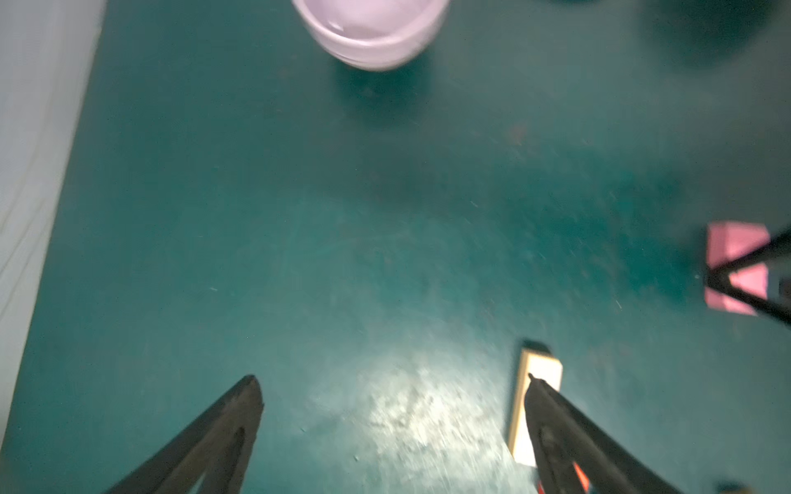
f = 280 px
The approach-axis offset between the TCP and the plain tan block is 90 millimetres.
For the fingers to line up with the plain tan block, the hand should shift 116 millimetres to the right.
